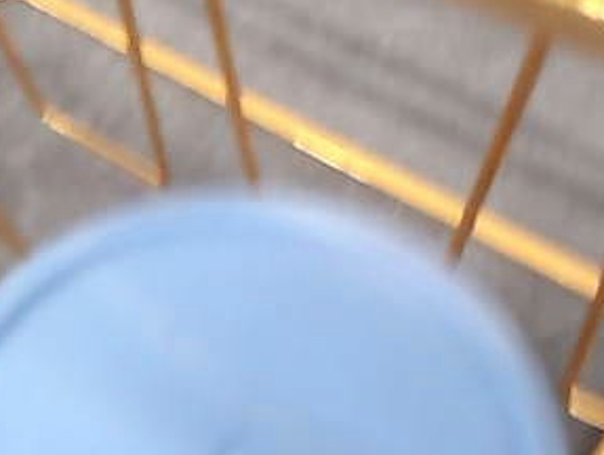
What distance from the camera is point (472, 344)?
89 millimetres

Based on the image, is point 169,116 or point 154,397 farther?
point 169,116

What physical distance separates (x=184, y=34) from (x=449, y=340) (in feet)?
0.721

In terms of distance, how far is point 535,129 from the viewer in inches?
10.53

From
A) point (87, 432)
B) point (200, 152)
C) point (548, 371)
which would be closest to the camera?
point (87, 432)

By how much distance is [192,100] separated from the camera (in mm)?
279

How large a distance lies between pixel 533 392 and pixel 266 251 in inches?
1.11

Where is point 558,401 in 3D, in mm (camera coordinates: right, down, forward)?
(61, 41, 226)

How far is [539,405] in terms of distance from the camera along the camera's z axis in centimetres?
8.7

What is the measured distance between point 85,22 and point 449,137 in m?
0.117

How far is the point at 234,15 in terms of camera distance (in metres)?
0.293

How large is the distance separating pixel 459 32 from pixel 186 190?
9.4 centimetres

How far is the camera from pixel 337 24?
0.290m

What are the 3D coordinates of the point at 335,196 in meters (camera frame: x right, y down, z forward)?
(0.009, -0.008, 0.260)

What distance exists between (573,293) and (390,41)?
0.307ft

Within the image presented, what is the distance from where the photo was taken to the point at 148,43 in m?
0.290

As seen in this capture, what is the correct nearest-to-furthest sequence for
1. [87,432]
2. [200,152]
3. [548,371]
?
[87,432]
[548,371]
[200,152]

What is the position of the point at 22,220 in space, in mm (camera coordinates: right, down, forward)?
(-78, -2, 263)

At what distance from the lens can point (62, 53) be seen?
291mm

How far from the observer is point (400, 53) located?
0.283 m

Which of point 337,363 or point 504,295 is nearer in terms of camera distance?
point 337,363

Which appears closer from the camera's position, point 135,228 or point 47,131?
point 135,228
